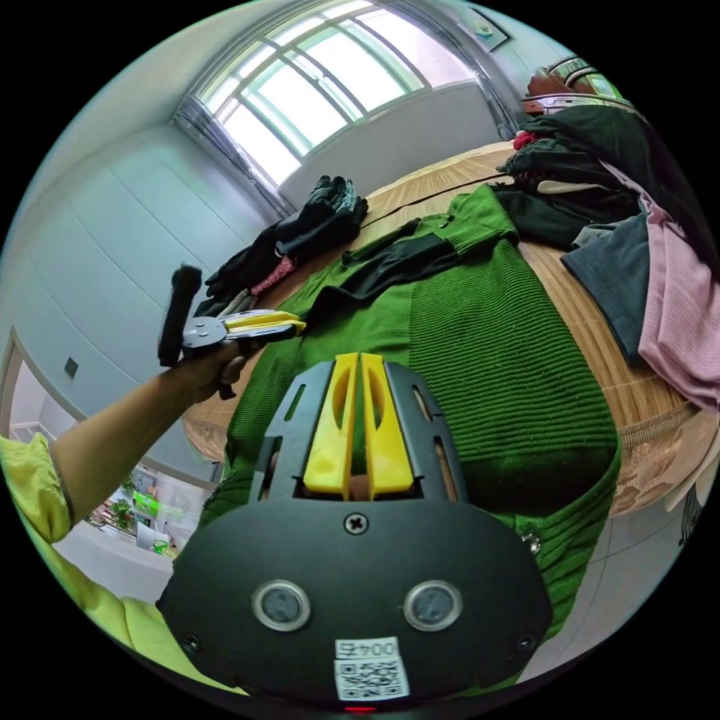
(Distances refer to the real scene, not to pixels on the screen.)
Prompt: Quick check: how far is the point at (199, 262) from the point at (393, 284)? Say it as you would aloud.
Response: two hundred thirty-four centimetres

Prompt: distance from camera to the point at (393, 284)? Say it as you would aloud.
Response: thirty-seven centimetres

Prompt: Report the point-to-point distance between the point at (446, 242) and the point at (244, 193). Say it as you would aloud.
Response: three hundred thirty-one centimetres

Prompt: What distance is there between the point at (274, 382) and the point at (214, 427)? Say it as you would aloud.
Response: thirty-two centimetres

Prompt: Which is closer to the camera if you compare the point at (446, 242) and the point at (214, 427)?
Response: the point at (446, 242)

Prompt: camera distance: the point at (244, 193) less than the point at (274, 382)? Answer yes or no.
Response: no

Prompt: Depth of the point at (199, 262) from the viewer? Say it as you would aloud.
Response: one hundred sixty-four centimetres

